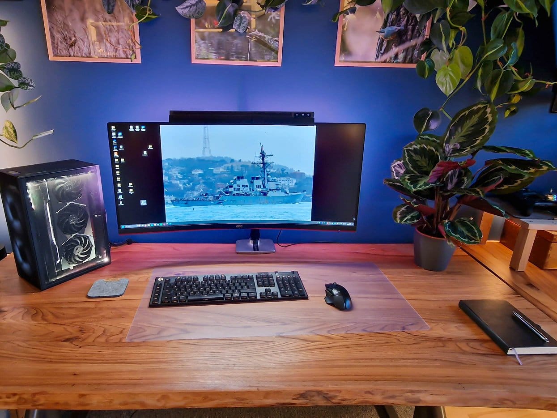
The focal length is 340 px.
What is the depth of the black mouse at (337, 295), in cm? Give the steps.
Edges: (338, 284), (338, 310)
Actual size across the line of sight ~ 7.2 cm
Size in pixels = 310 - 284 = 26 px
Distance from the camera = focal length * actual size / size in pixels = 340 * 7.2 / 26 = 94.2 cm
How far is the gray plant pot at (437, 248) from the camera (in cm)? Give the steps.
Edges: (413, 236), (455, 250)
Actual size across the line of sight ~ 15.0 cm
Size in pixels = sqrt((455 - 413)**2 + (250 - 236)**2) = 44 px
Distance from the camera = focal length * actual size / size in pixels = 340 * 15.0 / 44 = 115.9 cm
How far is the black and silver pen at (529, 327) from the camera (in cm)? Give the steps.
Edges: (512, 311), (549, 341)
Actual size across the line of sight ~ 12.0 cm
Size in pixels = sqrt((549 - 512)**2 + (341 - 311)**2) = 48 px
Distance from the camera = focal length * actual size / size in pixels = 340 * 12.0 / 48 = 85.0 cm
